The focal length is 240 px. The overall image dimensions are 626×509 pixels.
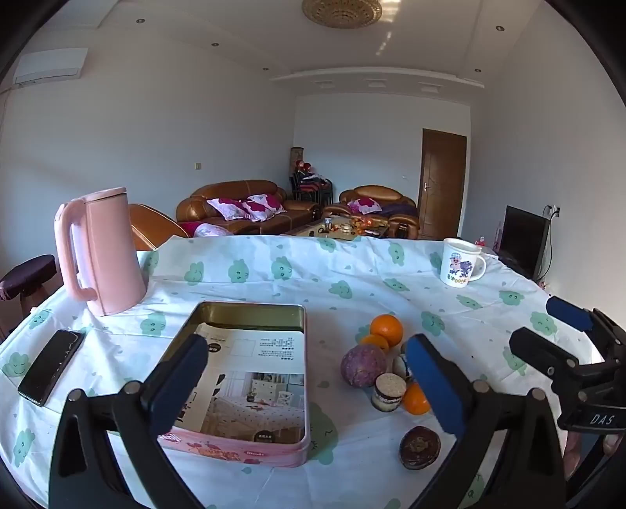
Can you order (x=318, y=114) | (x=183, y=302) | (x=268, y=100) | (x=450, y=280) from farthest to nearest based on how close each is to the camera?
1. (x=318, y=114)
2. (x=268, y=100)
3. (x=450, y=280)
4. (x=183, y=302)

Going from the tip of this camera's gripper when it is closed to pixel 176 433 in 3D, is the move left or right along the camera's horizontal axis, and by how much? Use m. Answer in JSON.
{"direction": "left", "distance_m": 0.098}

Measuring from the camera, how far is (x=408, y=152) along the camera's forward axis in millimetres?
3803

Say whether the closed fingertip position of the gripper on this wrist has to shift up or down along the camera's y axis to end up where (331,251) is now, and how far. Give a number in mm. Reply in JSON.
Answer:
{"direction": "up", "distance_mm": 73}

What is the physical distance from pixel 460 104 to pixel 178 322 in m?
5.21

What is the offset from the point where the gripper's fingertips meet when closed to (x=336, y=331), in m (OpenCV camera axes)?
(0.043, 0.057, 0.206)

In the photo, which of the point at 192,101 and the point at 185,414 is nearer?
the point at 185,414

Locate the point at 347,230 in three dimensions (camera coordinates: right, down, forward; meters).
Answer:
(0.384, -0.350, 2.223)

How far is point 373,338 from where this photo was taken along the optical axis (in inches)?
10.81

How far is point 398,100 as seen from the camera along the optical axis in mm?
3506

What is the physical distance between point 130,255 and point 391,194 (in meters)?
4.11

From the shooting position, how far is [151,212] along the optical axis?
47.16 inches

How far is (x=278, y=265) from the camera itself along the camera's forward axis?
51.0 centimetres

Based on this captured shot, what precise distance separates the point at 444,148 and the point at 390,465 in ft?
15.81

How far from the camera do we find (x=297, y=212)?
345.8 cm

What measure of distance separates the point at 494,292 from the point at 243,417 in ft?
1.79

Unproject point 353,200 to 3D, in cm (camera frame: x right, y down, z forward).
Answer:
(81.9, -117.0, 397.5)

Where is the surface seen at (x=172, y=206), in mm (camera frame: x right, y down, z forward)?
(-1573, -722, 2436)

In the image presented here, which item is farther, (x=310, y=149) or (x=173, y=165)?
(x=310, y=149)

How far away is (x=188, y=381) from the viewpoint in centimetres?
8.0

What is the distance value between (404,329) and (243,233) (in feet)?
7.07

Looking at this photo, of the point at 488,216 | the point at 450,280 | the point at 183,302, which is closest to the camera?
the point at 183,302

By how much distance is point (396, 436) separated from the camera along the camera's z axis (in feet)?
0.57

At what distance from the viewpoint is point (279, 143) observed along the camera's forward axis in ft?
13.59

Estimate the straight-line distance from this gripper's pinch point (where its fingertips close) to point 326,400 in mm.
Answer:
141

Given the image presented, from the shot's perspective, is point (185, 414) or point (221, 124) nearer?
point (185, 414)

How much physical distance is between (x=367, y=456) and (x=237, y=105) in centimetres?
395.5
